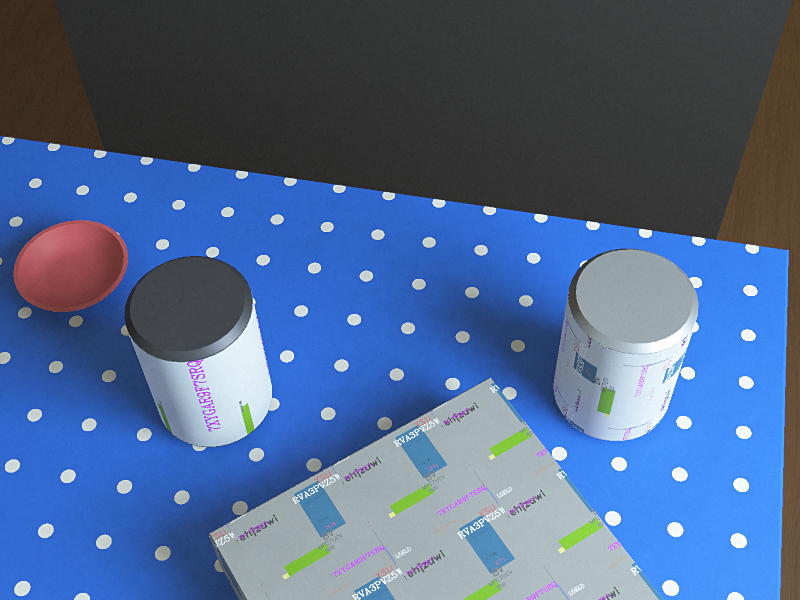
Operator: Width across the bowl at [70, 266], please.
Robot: 7.8 cm
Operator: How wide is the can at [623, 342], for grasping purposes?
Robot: 7.2 cm
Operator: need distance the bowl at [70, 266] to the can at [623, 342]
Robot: 39.8 cm
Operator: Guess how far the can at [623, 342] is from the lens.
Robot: 65.5 cm
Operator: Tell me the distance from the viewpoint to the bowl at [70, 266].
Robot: 82.7 cm
